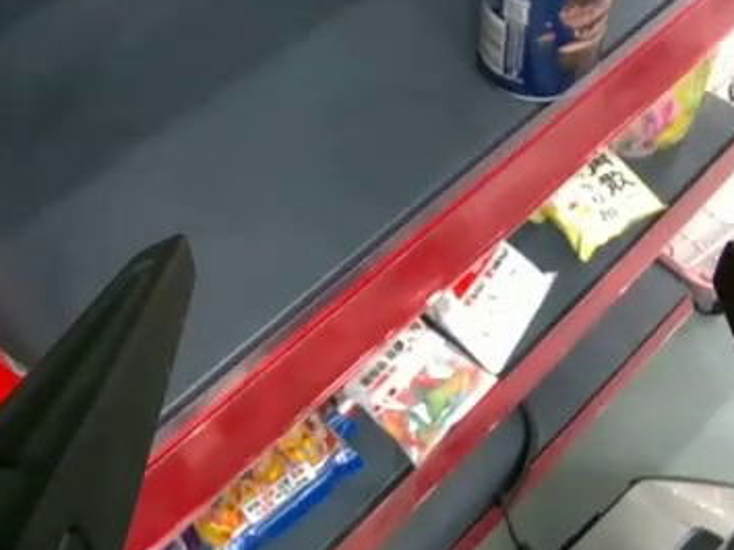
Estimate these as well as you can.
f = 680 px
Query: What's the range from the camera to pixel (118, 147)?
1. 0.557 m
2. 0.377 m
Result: 2. 0.377 m
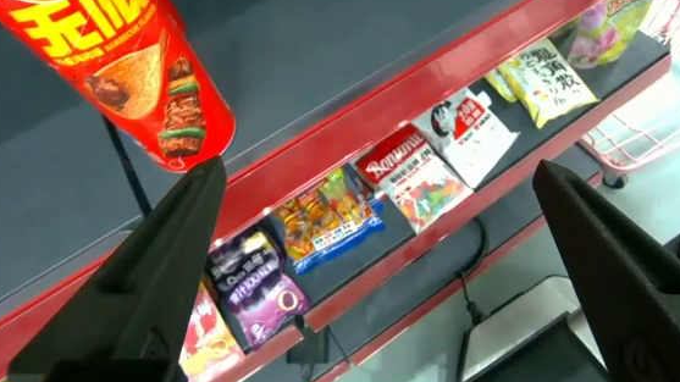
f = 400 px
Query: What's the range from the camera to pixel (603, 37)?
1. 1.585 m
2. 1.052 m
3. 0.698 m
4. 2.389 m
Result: 3. 0.698 m
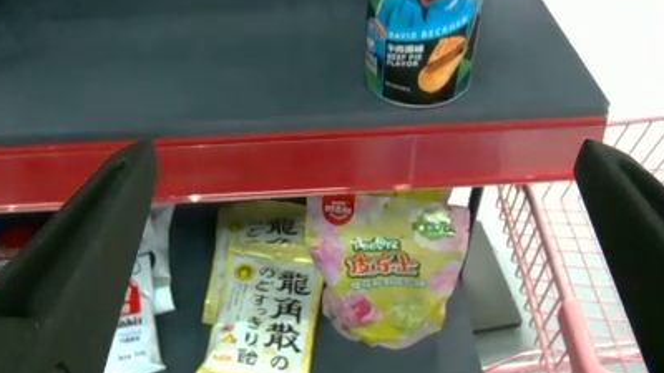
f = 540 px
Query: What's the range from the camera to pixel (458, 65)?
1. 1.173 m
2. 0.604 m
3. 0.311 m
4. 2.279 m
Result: 3. 0.311 m
